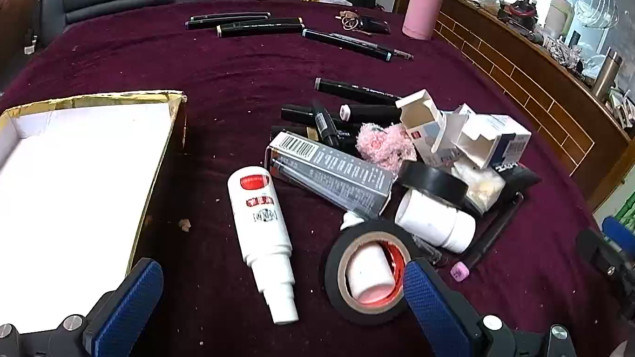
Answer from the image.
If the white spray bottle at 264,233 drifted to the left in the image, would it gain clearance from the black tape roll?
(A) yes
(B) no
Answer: A
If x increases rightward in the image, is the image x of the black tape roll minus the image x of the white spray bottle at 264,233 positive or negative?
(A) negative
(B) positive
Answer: B
